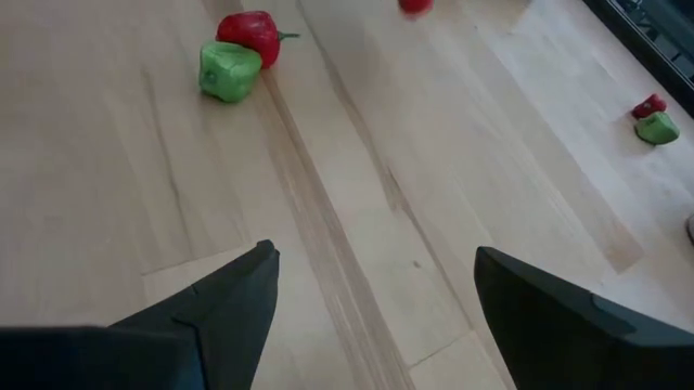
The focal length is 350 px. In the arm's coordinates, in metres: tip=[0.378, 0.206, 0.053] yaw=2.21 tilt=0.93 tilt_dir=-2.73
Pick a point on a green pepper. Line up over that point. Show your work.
Green pepper: at (230, 63)
Going straight down, the gripper lands at: (331, 305)
Error right in the picture: about -0.064 m
Error up in the picture: about 0.114 m
Picture right, in the arm's axes = (cos(yaw), sin(yaw)) = (cos(2.21), sin(2.21)) = (-0.597, 0.803)
Picture up, in the arm's axes = (-sin(yaw), cos(yaw)) = (-0.803, -0.597)
Move = error right * picture right + error up * picture up = -0.064 * (-0.597, 0.803) + 0.114 * (-0.803, -0.597) = (-0.053, -0.119) m
New position = tip + move = (0.378, 0.206) + (-0.053, -0.119) = (0.325, 0.087) m
Length of the move = sqrt((-0.053)^2 + (-0.119)^2) = 0.130 m
Lined up to begin with (within 0.02 m)? 0.130 >= 0.02, so no
